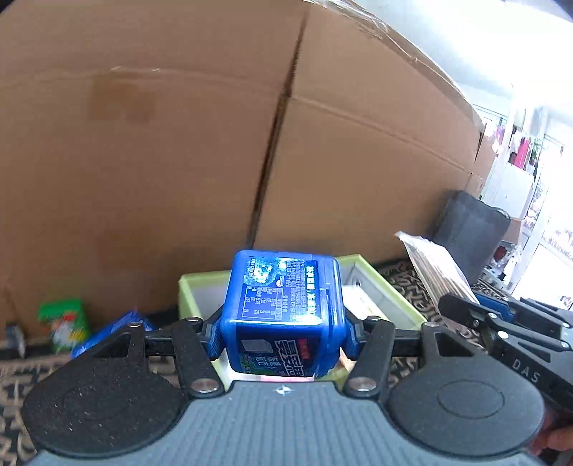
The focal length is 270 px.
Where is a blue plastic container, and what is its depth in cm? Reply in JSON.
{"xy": [283, 308], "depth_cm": 11.2}
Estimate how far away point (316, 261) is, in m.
0.132
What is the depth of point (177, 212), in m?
0.280
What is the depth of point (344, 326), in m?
0.111
